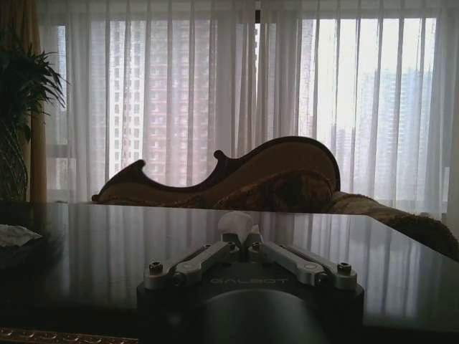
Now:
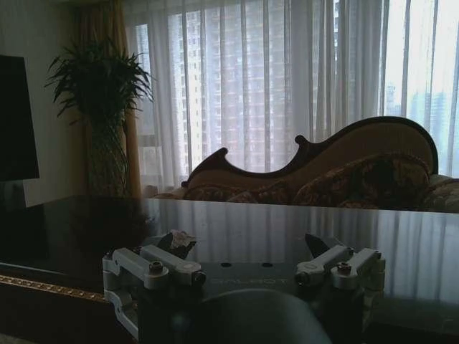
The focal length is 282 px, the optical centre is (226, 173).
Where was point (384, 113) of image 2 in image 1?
[297, 135]
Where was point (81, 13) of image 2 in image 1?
out of view
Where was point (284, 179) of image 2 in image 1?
[201, 193]
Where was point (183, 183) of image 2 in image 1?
[93, 196]
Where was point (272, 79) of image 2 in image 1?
[196, 94]
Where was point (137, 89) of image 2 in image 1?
[46, 92]
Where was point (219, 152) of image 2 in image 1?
[135, 164]
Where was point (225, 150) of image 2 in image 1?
[142, 162]
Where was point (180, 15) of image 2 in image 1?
[103, 22]
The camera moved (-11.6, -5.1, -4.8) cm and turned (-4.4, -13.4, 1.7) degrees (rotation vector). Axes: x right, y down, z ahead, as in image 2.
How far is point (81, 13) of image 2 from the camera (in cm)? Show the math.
Same point in image 1: out of view, so can't triangulate
Depth ~ 272.7 cm
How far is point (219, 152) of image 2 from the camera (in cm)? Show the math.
Same point in image 1: (135, 164)
Lens distortion: small
Corrected for the turn = (135, 164) rotated by (4.4, 13.4, -1.7) degrees = (203, 145)
Shift in x = 203 - 219 = -16 px
Pixels from centre = 203 - 226 = -23 px
Depth = (focal length * move right - pixels from centre * move ahead) / shift = (282 * (-11.6) - (-23) * (-4.8)) / (-16) = (-3271.2 - 110.4) / (-16) = -3381.6 / (-16) = 211.3 cm
